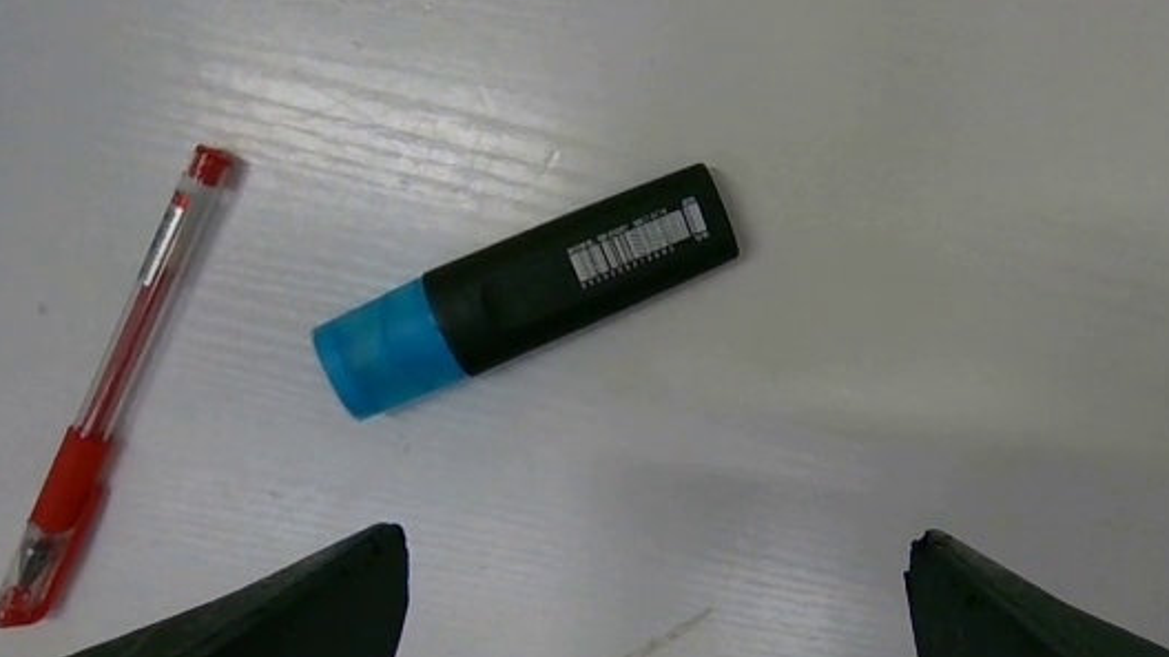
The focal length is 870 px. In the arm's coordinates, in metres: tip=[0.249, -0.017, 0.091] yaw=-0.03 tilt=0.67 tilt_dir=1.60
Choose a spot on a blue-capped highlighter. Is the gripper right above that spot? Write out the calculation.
Blue-capped highlighter: pixel (567, 275)
Going straight down, the gripper lands at: (684, 447)
Error right in the picture ≈ -0.027 m
Error up in the picture ≈ 0.044 m
Picture right, in the arm's axes = (cos(yaw), sin(yaw)) = (cos(-0.03), sin(-0.03)) = (1.000, -0.030)
Picture up, in the arm's axes = (-sin(yaw), cos(yaw)) = (0.030, 1.000)
Move = error right × picture right + error up × picture up = -0.027 × (1.000, -0.030) + 0.044 × (0.030, 1.000) = (-0.026, 0.045) m
New position = tip + move = (0.249, -0.017) + (-0.026, 0.045) = (0.223, 0.028) m
Length of the move = √((-0.026)² + 0.045²) = 0.052 m
Lined up (within 0.02 m)? 0.052 ≥ 0.02, so no
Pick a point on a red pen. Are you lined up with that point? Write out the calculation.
Red pen: pixel (71, 496)
Going straight down, the gripper lands at: (684, 447)
Error right in the picture ≈ -0.166 m
Error up in the picture ≈ -0.014 m
Picture right, in the arm's axes = (cos(yaw), sin(yaw)) = (cos(-0.03), sin(-0.03)) = (1.000, -0.030)
Picture up, in the arm's axes = (-sin(yaw), cos(yaw)) = (0.030, 1.000)
Move = error right × picture right + error up × picture up = -0.166 × (1.000, -0.030) + (-0.014) × (0.030, 1.000) = (-0.166, -0.009) m
New position = tip + move = (0.249, -0.017) + (-0.166, -0.009) = (0.083, -0.026) m
Length of the move = √((-0.166)² + (-0.009)²) = 0.166 m
Lined up (within 0.02 m)? 0.166 ≥ 0.02, so no
